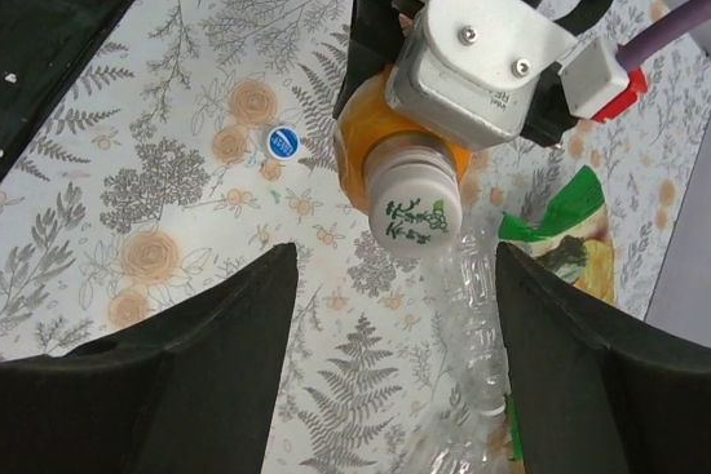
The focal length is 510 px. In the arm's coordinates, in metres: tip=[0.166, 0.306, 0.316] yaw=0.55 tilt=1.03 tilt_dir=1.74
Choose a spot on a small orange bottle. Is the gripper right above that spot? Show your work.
Small orange bottle: at (401, 172)
Spot straight below the gripper: (202, 228)
Gap right in the picture ≈ 0.007 m
Gap up in the picture ≈ 0.025 m
Picture right, in the arm's axes = (cos(yaw), sin(yaw)) = (cos(0.55), sin(0.55)) = (0.853, 0.523)
Picture up, in the arm's axes = (-sin(yaw), cos(yaw)) = (-0.523, 0.853)
Move = gap right × picture right + gap up × picture up = 0.007 × (0.853, 0.523) + 0.025 × (-0.523, 0.853) = (-0.007, 0.025) m
Goal = tip + move = (0.166, 0.306) + (-0.007, 0.025) = (0.159, 0.331) m
Distance to move = √((-0.007)² + 0.025²) = 0.026 m
Lined up (within 0.02 m)? 0.026 ≥ 0.02, so no
